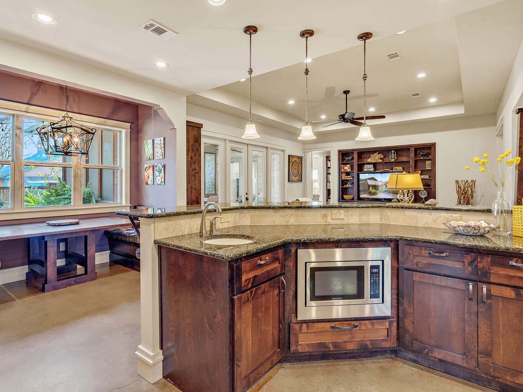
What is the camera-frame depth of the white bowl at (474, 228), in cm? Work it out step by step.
Edges: (445, 226), (498, 227)
Physical size parallel to the image plane ≈ 38.1 cm
Size in pixels = √((498 − 445)² + (227 − 226)²) = 53 px
Focal length ≈ 290 px
Depth = focal length × physical size ÷ size in pixels = 290 × 38.1 ÷ 53 = 208.5 cm
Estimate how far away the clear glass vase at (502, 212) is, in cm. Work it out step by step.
Edges: (497, 191), (509, 234)
Physical size parallel to the image plane ≈ 33.4 cm
Size in pixels = √((509 − 497)² + (234 − 191)²) = 45 px
Depth = focal length × physical size ÷ size in pixels = 290 × 33.4 ÷ 45 = 215.2 cm
